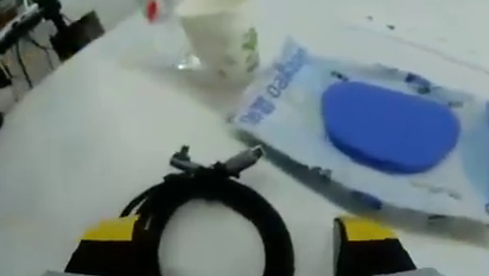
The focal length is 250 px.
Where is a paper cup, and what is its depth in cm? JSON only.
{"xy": [215, 17], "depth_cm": 17.8}
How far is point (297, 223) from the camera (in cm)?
13.1
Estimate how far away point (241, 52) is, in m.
0.21
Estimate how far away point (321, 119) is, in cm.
17.5
